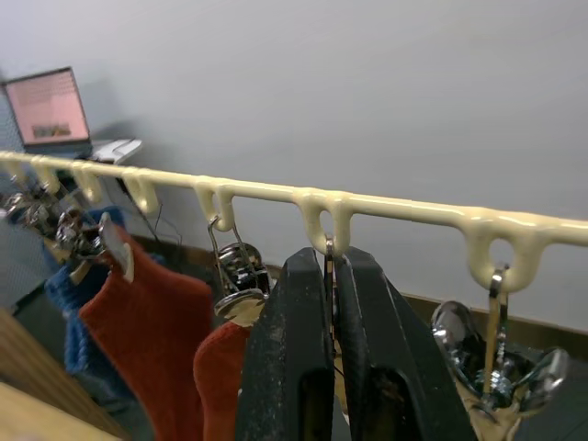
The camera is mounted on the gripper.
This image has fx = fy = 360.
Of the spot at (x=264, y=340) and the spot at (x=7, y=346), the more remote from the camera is the spot at (x=7, y=346).
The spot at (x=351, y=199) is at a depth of four inches.
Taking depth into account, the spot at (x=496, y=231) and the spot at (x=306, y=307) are two inches apart.
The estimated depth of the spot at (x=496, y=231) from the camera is three inches.
